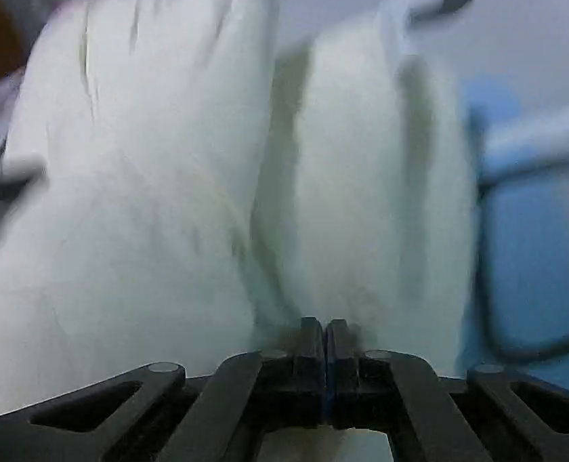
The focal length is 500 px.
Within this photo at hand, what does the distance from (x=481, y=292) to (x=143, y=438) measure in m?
0.16

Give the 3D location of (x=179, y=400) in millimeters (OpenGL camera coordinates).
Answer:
(-19, -30, -84)

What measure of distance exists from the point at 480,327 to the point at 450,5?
11.14 inches

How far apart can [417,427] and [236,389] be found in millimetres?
31

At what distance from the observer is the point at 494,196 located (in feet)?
0.74

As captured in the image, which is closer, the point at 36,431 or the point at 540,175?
the point at 36,431

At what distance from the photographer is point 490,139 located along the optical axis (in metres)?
0.25

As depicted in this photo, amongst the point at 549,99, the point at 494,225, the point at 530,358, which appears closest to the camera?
the point at 530,358

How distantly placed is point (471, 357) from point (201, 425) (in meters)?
0.14

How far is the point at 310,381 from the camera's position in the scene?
94mm

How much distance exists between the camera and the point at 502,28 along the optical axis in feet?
1.03

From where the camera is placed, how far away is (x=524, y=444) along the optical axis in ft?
0.21

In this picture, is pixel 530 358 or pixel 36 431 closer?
pixel 36 431

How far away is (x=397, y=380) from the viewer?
8.6 cm

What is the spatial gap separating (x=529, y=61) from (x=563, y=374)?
0.21 meters

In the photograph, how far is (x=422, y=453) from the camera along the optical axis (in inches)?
2.50

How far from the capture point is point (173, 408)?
8.2 cm

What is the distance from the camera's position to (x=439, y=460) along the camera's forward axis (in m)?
0.06

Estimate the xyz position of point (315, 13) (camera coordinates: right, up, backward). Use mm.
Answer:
(26, 200, -437)

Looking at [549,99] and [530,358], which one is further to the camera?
[549,99]

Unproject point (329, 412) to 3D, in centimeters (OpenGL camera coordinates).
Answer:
(0.8, -3.5, -9.4)

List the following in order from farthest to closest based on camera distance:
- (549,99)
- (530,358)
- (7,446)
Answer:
1. (549,99)
2. (530,358)
3. (7,446)

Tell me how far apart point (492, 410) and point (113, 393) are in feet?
0.21
